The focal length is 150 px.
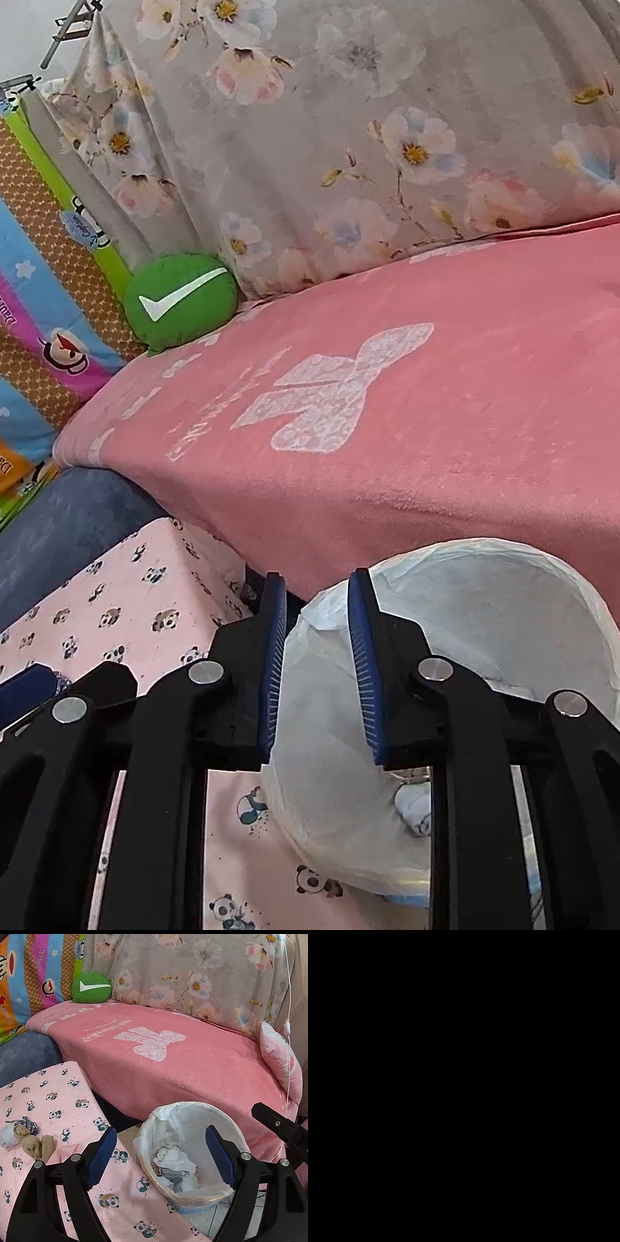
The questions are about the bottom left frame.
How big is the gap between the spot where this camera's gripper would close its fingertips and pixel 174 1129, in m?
0.27

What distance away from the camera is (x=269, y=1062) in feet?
1.61

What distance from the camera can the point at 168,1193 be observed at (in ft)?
0.62

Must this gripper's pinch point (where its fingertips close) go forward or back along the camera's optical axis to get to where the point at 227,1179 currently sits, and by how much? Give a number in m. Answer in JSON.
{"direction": "back", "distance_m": 0.064}

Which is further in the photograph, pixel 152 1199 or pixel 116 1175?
pixel 116 1175

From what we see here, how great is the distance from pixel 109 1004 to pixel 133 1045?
705 mm

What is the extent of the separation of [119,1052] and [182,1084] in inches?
8.39

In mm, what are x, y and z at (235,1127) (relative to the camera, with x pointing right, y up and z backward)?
(198, -98, -307)

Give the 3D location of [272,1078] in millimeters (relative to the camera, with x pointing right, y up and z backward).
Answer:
(531, 43, -497)

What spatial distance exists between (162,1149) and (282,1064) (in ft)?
1.97

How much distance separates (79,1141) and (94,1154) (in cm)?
21.2

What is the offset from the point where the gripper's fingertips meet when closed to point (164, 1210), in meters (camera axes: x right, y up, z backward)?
(0.007, -0.165, -0.047)

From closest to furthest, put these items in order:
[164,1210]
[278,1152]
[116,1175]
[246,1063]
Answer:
[164,1210], [116,1175], [278,1152], [246,1063]

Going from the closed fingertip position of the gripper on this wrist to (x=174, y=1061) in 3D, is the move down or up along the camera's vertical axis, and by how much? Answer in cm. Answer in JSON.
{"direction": "up", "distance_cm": 11.6}

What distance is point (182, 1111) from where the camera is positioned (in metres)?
0.35

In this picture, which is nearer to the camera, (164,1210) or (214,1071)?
(164,1210)

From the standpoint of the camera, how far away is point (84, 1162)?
0.239 ft

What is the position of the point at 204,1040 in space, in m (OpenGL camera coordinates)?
(0.221, 0.208, -0.591)

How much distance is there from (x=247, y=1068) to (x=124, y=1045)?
463 millimetres

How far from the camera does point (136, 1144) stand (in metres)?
0.26

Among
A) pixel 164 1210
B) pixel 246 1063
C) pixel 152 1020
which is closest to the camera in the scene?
pixel 164 1210

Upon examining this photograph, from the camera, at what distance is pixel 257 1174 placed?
0.177 feet

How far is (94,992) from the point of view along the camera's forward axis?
0.89 m

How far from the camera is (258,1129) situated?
32.6 centimetres

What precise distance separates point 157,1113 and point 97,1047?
0.31m

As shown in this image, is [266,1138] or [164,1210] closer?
[164,1210]

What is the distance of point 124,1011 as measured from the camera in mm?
769
